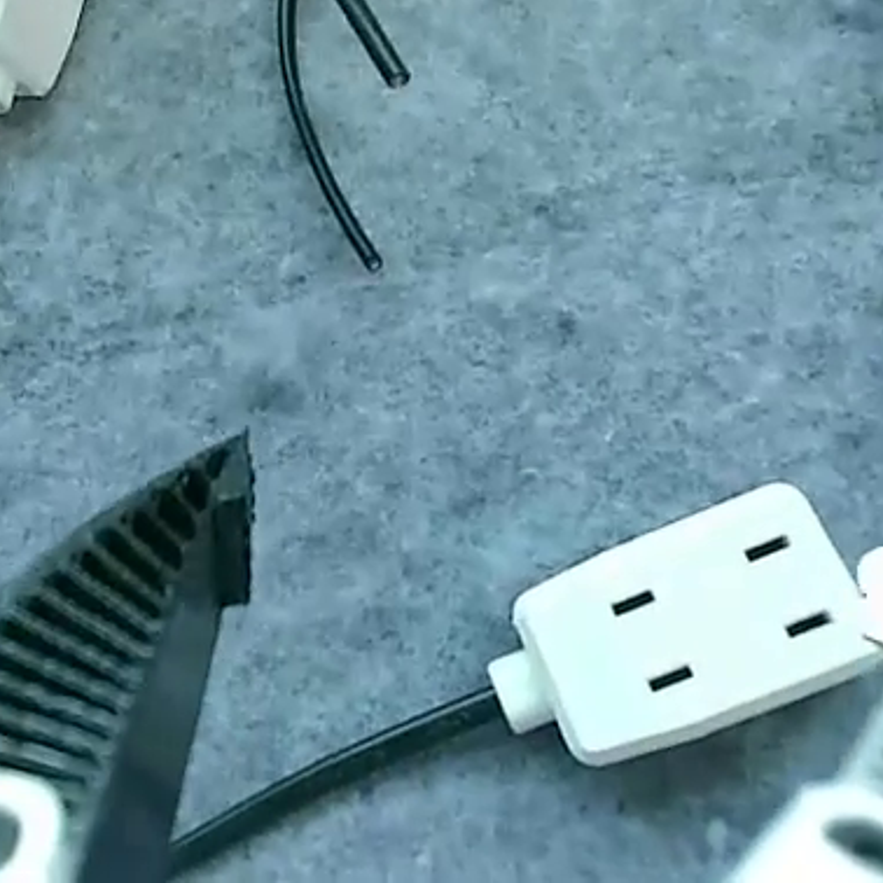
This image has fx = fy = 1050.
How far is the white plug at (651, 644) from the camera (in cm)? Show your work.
True size ~ 5.6 cm
Opposite edges: (501, 705), (844, 568)
Size in pixels = sqrt((844 - 501)**2 + (705 - 568)**2) = 369 px
Depth = focal length * true size / size in pixels = 1050 * 5.6 / 369 = 15.9 cm
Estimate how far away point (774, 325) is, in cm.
18.5
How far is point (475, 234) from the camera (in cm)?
20.1
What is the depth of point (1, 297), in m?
0.218
